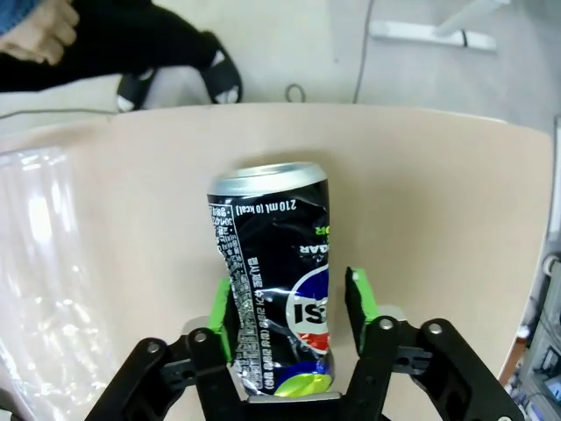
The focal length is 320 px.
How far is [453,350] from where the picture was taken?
0.083m

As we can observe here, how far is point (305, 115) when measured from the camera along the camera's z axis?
140 millimetres

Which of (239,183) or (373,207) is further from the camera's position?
(373,207)

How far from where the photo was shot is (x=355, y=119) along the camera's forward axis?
0.452 ft

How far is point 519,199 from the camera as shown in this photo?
13.4 cm

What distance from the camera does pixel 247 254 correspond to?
114 mm

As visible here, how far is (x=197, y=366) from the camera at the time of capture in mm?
88

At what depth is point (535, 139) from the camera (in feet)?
0.409

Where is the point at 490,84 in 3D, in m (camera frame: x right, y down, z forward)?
(0.678, -0.426, 0.783)

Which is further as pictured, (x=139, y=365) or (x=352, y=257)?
(x=352, y=257)

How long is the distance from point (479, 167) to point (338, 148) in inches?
2.87

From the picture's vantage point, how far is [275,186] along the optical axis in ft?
0.352

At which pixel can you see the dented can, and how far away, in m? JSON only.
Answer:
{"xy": [276, 273], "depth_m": 0.115}

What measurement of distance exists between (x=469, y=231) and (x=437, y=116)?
0.200 feet

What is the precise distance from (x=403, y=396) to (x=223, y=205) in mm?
166

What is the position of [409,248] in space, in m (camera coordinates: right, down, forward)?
(0.068, 0.015, 0.153)

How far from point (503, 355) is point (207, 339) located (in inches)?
7.09
